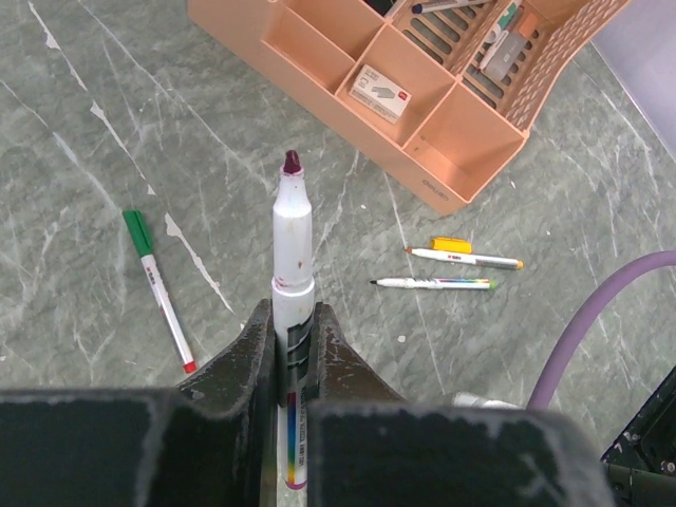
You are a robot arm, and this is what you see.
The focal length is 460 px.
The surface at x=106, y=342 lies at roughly 34.4 cm from the camera.
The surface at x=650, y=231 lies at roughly 57.6 cm from the camera.
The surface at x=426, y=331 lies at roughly 43.8 cm from the camera.
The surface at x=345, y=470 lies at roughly 3.1 cm from the camera.
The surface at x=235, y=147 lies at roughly 41.8 cm from the camera.
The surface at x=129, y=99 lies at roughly 39.6 cm from the camera.
